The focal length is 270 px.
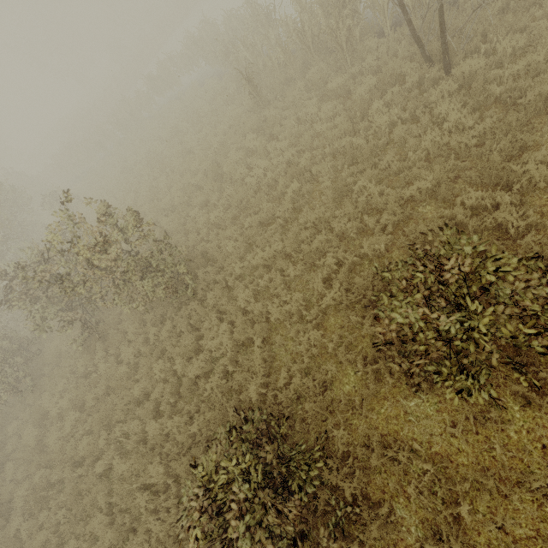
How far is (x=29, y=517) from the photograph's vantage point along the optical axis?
9172 millimetres

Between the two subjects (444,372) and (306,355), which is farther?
(306,355)

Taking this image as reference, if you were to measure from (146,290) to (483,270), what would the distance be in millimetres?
7853

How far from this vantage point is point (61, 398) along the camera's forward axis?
1076 cm

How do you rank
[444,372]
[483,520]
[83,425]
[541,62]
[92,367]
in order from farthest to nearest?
[92,367] → [83,425] → [541,62] → [483,520] → [444,372]

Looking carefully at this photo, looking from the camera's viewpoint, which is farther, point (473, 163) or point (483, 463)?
point (473, 163)

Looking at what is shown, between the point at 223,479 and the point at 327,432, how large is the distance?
2.45 meters

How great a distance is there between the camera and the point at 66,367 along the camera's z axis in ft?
37.3

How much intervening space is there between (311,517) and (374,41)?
12.6 meters

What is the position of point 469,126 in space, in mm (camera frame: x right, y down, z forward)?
(4404, -3325, 6168)

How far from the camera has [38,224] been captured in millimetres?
19625

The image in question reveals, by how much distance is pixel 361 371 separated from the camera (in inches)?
209

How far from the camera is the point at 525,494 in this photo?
364 centimetres

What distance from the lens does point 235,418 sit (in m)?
6.30

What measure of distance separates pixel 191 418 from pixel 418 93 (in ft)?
35.3

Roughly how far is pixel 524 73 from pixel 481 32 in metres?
2.30

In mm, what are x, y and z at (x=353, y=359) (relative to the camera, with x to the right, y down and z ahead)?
(1598, 1719, 5527)

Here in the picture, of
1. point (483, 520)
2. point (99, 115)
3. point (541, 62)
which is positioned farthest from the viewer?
point (99, 115)

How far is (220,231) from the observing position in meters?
9.09

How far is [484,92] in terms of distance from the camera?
20.0ft

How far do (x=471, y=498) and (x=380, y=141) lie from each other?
7580 mm

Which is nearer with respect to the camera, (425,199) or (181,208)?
(425,199)

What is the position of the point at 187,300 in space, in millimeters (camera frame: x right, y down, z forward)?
(-2956, 888, 9320)
